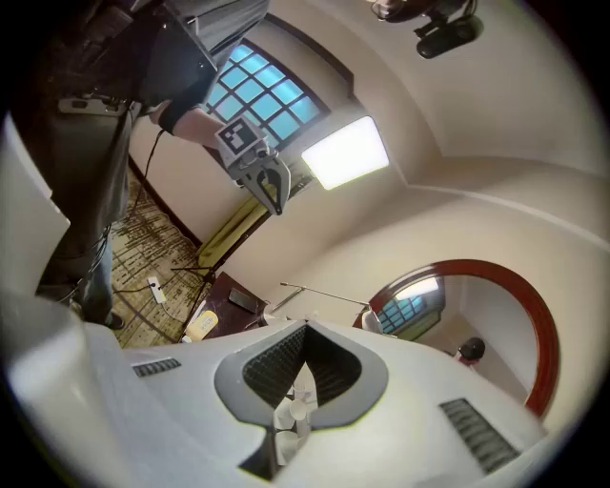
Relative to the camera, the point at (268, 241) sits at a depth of 1261 millimeters.
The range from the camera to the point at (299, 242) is 1296 millimeters.
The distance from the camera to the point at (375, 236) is 994 millimeters.
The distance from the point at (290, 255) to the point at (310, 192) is 604 millimeters.
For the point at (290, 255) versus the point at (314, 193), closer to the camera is the point at (314, 193).
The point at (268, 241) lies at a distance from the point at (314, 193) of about 571 millimeters.
